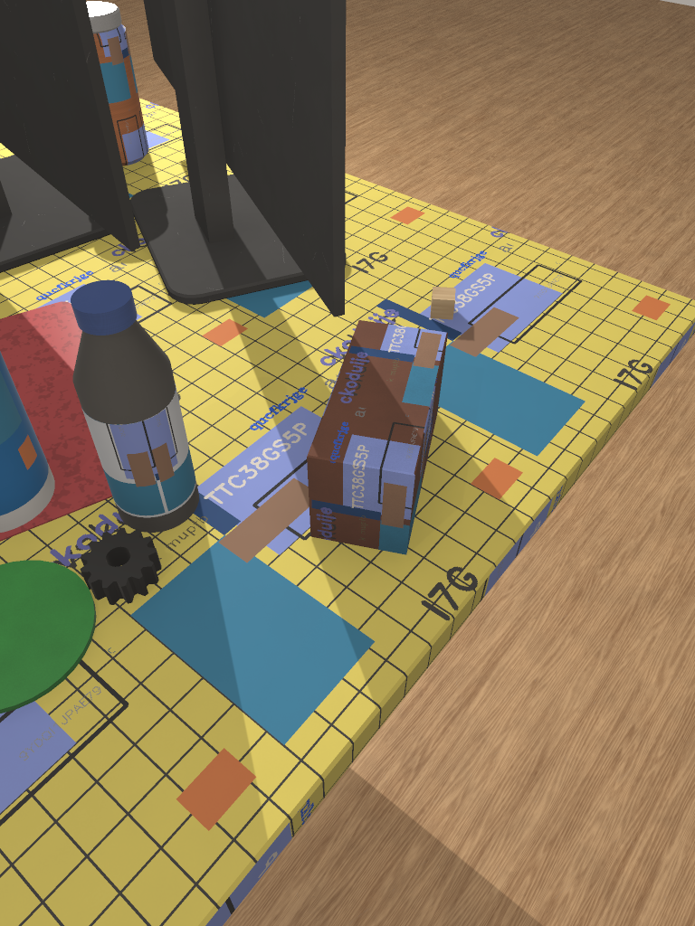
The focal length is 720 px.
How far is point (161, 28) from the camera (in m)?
0.746
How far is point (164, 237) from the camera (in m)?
0.695
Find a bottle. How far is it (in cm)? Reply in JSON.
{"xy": [132, 411], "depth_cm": 38.4}
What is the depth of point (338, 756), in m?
0.361
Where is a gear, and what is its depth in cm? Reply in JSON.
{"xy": [115, 556], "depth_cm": 43.2}
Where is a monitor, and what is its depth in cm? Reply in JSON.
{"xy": [270, 137], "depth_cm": 50.4}
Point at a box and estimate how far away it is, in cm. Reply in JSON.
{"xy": [376, 437], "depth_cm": 41.3}
